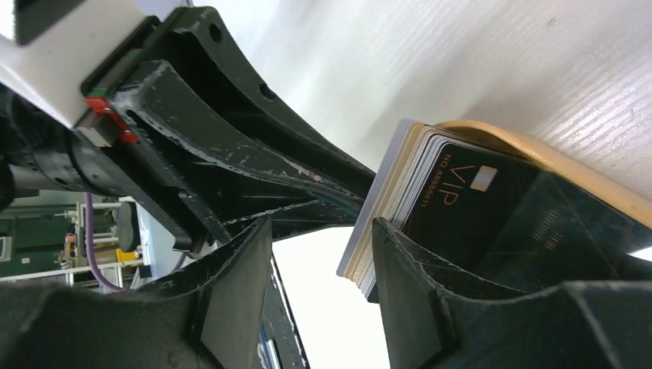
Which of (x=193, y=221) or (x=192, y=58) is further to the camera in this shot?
(x=193, y=221)

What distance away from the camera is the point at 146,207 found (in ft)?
0.484

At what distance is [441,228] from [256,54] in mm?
298

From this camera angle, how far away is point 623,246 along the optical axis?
120 mm

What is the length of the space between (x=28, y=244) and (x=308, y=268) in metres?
4.730

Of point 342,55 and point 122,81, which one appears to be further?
point 342,55

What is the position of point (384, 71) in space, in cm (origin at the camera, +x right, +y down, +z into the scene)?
(4.0, -7.6, 22.0)

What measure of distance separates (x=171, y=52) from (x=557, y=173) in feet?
0.501

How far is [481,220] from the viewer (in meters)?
0.143

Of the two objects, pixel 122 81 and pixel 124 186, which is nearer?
pixel 122 81

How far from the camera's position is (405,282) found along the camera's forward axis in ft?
0.293

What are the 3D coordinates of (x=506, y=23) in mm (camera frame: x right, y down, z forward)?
(88, -79, 160)

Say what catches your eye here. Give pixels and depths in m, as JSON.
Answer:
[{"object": "stacked credit cards", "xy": [454, 192], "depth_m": 0.135}]

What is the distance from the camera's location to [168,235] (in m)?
0.628

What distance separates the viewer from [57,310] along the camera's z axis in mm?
35

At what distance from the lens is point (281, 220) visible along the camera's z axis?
0.570ft

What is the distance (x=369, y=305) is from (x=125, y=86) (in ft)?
0.641

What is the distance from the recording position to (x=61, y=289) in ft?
0.117
